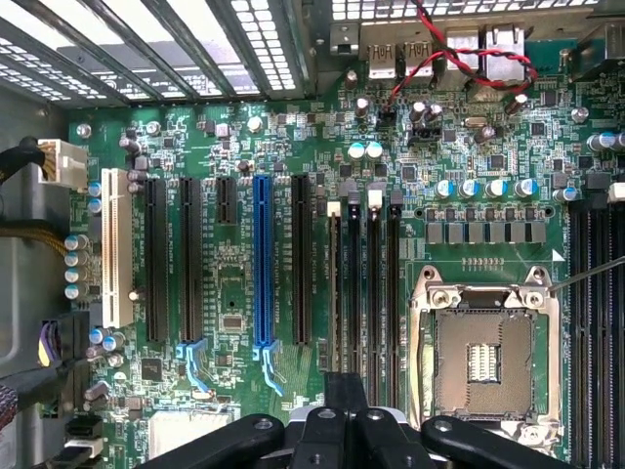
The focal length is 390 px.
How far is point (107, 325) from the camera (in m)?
0.20
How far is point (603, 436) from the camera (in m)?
0.20
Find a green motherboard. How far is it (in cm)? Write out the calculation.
Pixel: (225, 168)
Edges: (120, 259), (569, 250)
Apparent size = √((569 - 120)² + (259 - 250)²) = 449 px
True size ≈ 24.0 cm
Distance = focal length · true size / apparent size = 390 · 24.0 / 449 = 20.8 cm
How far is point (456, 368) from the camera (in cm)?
20.3
